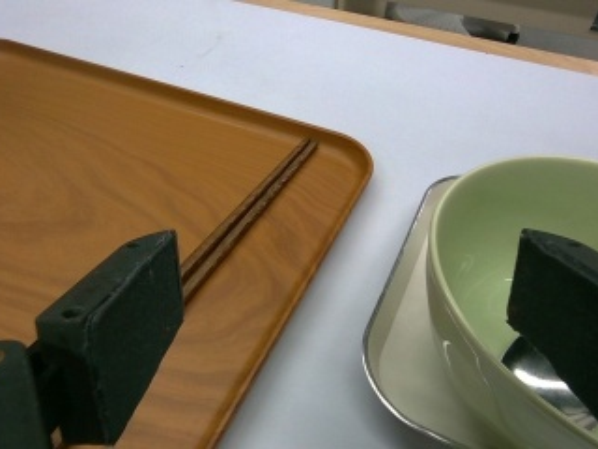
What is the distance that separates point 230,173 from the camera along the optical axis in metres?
0.252

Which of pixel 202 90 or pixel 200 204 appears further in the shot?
pixel 202 90

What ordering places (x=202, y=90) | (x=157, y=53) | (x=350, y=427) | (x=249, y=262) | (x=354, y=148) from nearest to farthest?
1. (x=350, y=427)
2. (x=249, y=262)
3. (x=354, y=148)
4. (x=202, y=90)
5. (x=157, y=53)

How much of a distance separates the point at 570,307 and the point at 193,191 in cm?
20.3

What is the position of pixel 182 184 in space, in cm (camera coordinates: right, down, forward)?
(-7.0, -2.4, 24.5)

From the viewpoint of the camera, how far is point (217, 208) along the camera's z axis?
231 mm

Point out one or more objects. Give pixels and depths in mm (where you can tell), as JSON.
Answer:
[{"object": "bowl", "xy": [514, 225]}, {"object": "chopsticks", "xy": [243, 219], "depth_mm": 221}]

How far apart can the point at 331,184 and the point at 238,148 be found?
0.228ft

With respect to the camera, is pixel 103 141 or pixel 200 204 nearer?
pixel 200 204

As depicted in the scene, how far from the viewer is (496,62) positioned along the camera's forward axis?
0.374 meters

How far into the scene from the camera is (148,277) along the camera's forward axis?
0.080 metres

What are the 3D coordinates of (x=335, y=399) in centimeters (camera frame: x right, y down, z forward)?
(1.5, 7.0, 16.1)

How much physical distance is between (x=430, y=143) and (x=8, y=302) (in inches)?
10.30

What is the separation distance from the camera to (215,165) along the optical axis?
258 mm

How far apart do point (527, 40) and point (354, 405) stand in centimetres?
200.4

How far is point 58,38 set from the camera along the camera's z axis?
0.398 m

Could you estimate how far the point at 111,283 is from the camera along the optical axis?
7.2 centimetres

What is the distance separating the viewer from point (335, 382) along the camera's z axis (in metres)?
0.166
